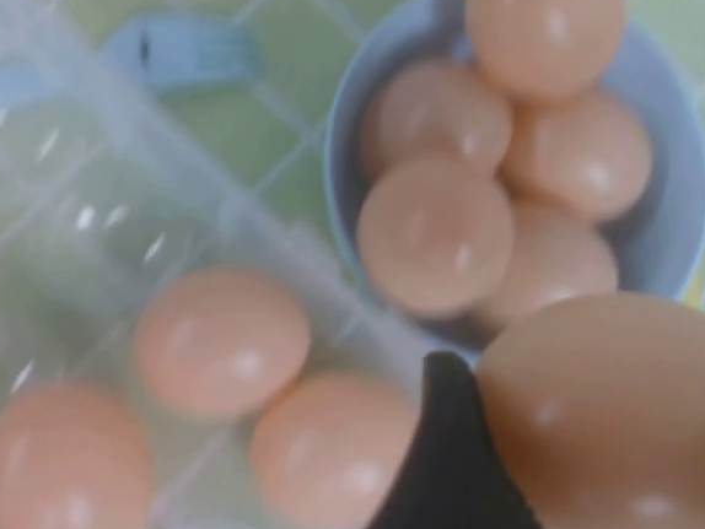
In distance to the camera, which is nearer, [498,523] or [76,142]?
[498,523]

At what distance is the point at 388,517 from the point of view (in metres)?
0.070

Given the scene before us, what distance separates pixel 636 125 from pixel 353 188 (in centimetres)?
9.2

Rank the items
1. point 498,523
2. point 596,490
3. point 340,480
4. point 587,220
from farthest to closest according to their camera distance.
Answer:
point 587,220 > point 340,480 > point 596,490 > point 498,523

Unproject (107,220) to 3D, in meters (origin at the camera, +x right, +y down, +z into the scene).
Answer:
(-0.084, -0.015, 0.255)

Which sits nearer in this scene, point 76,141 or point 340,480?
point 340,480

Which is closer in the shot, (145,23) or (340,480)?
(340,480)

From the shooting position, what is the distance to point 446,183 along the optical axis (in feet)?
0.669

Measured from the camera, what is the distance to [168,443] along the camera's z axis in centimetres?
24.4

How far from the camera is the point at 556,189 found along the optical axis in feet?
0.769

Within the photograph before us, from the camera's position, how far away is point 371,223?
207 mm

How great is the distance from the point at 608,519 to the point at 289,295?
14.2 centimetres

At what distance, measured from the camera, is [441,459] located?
0.268 feet

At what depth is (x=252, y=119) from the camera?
27.3 cm

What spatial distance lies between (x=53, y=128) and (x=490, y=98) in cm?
15.0

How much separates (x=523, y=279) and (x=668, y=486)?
0.134 metres

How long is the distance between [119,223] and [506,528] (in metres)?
0.213

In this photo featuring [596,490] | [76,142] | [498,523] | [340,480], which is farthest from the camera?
[76,142]

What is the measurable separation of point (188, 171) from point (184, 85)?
0.103 ft

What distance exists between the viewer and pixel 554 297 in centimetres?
22.3

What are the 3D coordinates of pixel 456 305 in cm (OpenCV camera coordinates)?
(3.0, 1.2, 21.2)

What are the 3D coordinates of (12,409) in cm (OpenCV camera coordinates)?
(-9.3, 4.0, 20.3)

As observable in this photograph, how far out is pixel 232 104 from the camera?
273 mm
